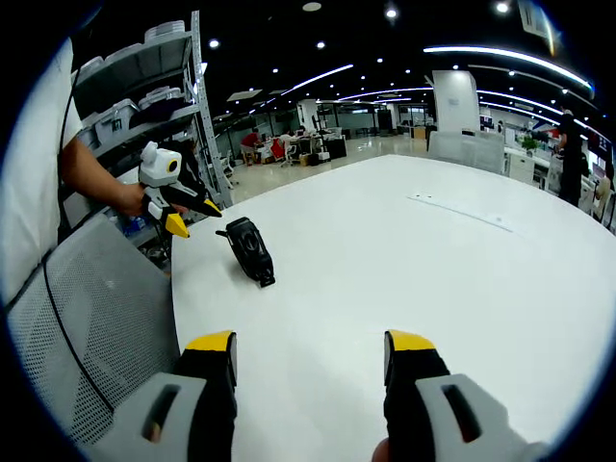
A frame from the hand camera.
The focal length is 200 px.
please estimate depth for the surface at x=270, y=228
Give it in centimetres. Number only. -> 45.8
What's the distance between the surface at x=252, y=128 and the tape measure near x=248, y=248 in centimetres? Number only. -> 667.3
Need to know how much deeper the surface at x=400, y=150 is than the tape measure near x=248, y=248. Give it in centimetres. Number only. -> 402.9
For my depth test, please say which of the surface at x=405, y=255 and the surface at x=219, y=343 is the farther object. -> surface at x=405, y=255
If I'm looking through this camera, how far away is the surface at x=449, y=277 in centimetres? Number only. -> 23.4
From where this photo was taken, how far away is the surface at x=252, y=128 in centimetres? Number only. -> 567.8
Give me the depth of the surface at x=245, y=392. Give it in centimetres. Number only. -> 15.3
